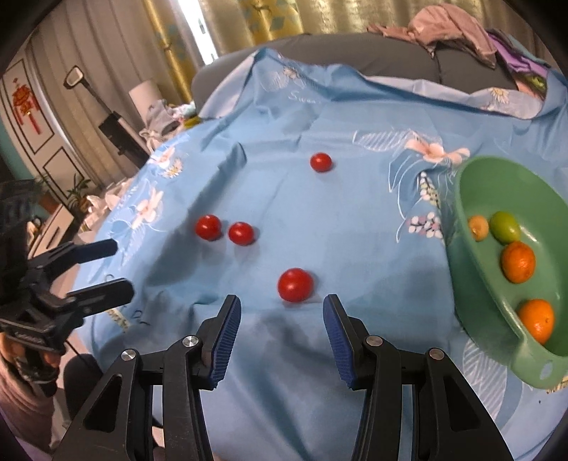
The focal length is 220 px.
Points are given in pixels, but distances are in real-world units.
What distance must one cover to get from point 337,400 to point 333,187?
230mm

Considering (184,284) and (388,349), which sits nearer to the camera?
(388,349)

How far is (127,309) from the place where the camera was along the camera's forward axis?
21.4cm

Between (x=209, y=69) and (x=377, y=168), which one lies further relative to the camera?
(x=209, y=69)

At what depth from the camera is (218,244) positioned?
0.816ft

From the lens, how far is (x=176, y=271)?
0.227 metres

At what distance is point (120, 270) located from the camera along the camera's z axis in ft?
0.851

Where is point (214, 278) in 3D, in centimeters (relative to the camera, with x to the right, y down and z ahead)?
(-7.1, 3.7, 21.9)

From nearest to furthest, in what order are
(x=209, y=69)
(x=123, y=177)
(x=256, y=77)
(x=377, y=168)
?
(x=377, y=168) → (x=256, y=77) → (x=209, y=69) → (x=123, y=177)

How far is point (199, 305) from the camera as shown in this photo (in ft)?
0.548

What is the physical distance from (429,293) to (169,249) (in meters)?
0.254

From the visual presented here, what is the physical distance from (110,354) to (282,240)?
0.804 ft

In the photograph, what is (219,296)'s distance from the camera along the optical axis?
202 mm

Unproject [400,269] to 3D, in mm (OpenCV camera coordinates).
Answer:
(102, 23, 169)

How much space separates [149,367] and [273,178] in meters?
0.282

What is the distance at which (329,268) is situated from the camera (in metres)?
0.195

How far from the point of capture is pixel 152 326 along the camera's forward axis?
0.171 metres
